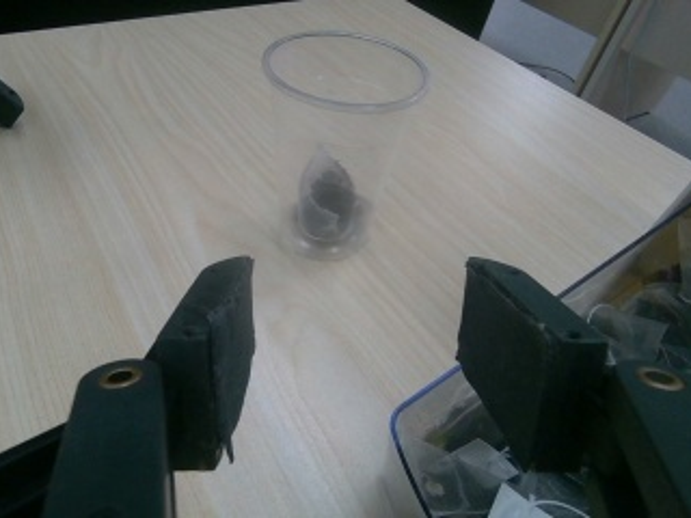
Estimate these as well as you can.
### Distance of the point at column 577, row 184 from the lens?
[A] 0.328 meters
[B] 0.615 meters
A

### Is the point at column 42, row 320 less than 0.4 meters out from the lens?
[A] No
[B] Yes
B

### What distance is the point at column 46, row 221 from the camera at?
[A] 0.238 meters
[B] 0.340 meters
A

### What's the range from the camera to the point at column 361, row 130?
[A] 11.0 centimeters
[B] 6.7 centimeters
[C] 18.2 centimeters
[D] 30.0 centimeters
C

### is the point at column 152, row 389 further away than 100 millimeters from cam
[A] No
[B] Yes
A

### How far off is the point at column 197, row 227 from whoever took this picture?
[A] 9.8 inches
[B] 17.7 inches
A

